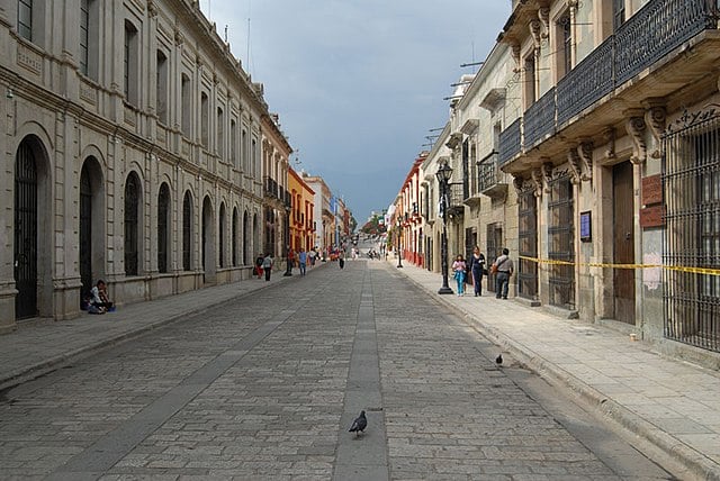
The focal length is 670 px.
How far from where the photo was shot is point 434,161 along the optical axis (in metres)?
44.2

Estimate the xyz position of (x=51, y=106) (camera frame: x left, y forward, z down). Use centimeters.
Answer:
(656, 1416, -286)

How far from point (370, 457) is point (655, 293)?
6.62m

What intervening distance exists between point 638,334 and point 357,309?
8.72m

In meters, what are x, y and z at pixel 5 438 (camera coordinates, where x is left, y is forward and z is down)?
(3.09, 5.81, 1.73)

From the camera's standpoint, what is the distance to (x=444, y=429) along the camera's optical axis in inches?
238

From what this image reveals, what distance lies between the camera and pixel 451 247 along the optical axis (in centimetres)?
3488

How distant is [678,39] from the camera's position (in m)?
8.43

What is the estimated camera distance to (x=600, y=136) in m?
12.5

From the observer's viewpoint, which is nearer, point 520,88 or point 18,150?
point 18,150

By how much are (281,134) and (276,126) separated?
10.5ft

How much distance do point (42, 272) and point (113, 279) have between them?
327 cm

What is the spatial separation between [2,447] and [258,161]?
35.3 m

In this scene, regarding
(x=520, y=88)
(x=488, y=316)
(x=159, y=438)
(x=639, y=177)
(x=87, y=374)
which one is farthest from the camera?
(x=520, y=88)

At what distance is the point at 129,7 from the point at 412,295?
13587 mm

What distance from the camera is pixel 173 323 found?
15359 millimetres

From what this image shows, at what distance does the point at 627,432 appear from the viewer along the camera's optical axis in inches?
237

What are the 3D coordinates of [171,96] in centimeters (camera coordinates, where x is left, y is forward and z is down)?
(642, 2272, -493)

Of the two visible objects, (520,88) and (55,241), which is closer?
(55,241)

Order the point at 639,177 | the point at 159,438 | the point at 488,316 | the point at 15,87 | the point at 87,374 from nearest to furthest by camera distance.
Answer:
the point at 159,438 < the point at 87,374 < the point at 639,177 < the point at 15,87 < the point at 488,316

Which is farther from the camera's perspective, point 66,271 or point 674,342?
point 66,271

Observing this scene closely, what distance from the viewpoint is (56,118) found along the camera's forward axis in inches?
569

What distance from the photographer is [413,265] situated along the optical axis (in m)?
57.9
